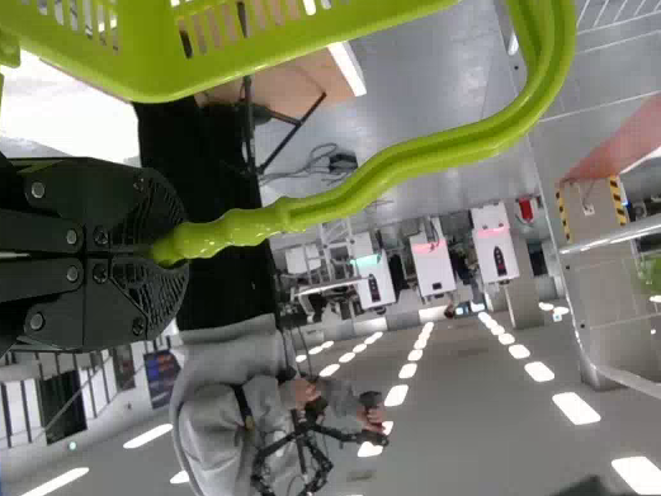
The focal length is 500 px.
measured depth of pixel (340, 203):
22.3 cm
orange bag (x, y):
no orange bag visible
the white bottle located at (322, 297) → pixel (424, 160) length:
not in view
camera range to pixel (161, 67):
40.2 cm
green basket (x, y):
(136, 42)
